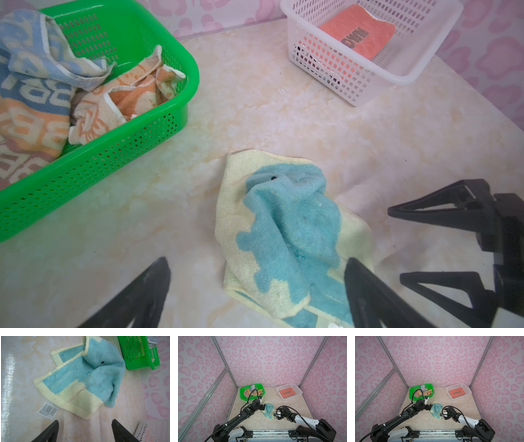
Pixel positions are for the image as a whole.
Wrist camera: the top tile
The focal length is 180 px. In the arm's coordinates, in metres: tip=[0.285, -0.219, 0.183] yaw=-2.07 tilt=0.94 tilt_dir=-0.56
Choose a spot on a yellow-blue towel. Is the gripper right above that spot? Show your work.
Yellow-blue towel: at (283, 227)
Where the gripper would land: (243, 266)
Offset right in the image ≈ 0.049 m
Offset up in the image ≈ 0.042 m
Image right, in the arm's axes = (cos(yaw), sin(yaw)) = (cos(-2.07), sin(-2.07)) = (-0.479, -0.878)
Image up, in the arm's axes = (-sin(yaw), cos(yaw)) = (0.878, -0.479)
Move = offset right × image right + offset up × image up = 0.049 × (-0.479, -0.878) + 0.042 × (0.878, -0.479) = (0.013, -0.063) m
Goal = tip + move = (0.285, -0.219) + (0.013, -0.063) = (0.298, -0.282) m
Length of the move = √(0.013² + (-0.063)²) = 0.064 m
Lined up (within 0.02 m)? 0.064 ≥ 0.02, so no
